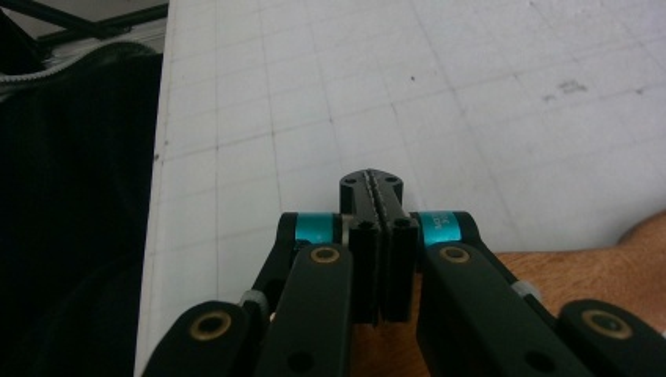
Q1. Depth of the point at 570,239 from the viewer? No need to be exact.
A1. 10cm.

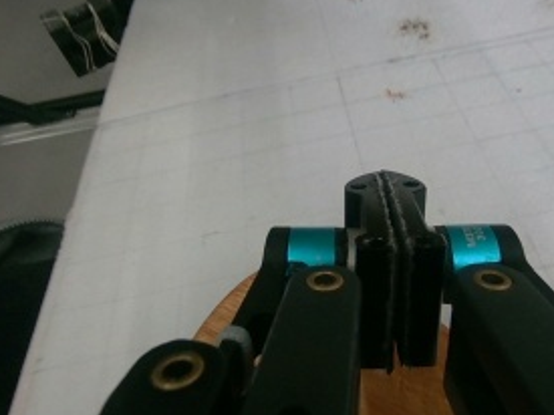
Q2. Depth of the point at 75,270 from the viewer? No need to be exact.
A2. 17cm.

